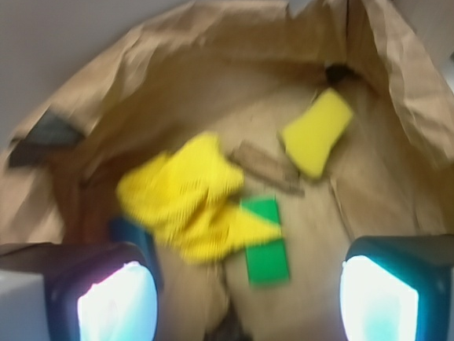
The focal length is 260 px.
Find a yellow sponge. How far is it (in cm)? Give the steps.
Pixel: (309, 137)
Edge pixels: (293, 161), (348, 106)
Size in the image = √((348 − 293)² + (161 − 106)²) = 78 px
Actual size ≈ 5.7 cm
Depth = focal length × actual size / size in the image = 260 × 5.7 / 78 = 19.0 cm
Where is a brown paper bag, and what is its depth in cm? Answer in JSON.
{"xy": [232, 67], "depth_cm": 21.2}
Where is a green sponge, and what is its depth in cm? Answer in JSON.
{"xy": [265, 259], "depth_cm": 18.6}
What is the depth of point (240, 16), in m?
0.154
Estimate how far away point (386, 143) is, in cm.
21.1
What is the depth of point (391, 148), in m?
0.208
